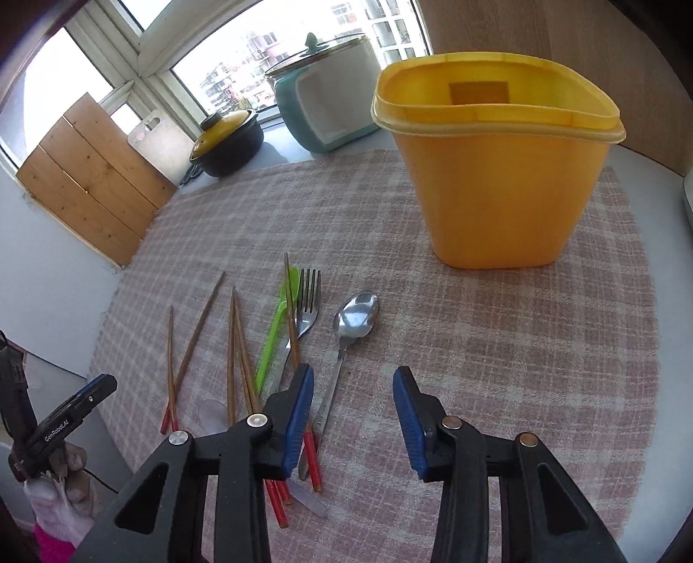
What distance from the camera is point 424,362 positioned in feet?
0.60

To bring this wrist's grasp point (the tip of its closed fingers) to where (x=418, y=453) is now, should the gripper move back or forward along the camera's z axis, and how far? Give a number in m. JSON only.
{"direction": "back", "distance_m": 0.058}

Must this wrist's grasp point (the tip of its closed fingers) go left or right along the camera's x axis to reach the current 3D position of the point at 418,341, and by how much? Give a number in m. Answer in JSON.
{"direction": "right", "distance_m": 0.051}

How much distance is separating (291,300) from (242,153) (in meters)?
0.38

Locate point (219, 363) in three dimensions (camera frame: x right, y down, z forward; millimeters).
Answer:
(-136, 65, 252)

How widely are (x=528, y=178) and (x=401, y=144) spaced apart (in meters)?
0.07

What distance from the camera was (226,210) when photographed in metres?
0.38

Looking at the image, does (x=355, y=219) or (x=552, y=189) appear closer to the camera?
(x=552, y=189)

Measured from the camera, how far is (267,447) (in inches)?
2.72

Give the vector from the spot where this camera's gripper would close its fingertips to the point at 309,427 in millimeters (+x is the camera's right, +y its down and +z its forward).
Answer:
(-31, 61, 59)

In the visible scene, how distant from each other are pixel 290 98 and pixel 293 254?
199mm

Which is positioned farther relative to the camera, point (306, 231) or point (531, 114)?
point (306, 231)

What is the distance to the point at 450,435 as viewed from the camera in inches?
2.77

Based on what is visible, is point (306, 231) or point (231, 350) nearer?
point (231, 350)

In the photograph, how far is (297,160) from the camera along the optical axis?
0.38 m

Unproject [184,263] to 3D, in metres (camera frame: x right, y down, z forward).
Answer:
(-0.264, -0.060, 0.367)

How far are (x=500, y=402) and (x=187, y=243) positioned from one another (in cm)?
48.4

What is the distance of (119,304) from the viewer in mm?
436

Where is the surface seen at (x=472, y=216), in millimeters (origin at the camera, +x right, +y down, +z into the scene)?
(73, -50, 140)

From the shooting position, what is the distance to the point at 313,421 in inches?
7.58

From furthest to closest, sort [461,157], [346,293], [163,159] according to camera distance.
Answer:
[163,159]
[346,293]
[461,157]

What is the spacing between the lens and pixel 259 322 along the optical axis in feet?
0.83

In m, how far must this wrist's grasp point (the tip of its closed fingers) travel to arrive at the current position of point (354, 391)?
0.07

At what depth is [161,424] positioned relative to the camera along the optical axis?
248 millimetres

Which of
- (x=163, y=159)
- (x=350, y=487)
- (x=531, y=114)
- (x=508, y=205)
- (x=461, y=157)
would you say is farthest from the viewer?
(x=163, y=159)

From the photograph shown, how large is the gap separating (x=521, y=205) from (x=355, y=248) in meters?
0.16

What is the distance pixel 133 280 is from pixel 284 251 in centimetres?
43.5
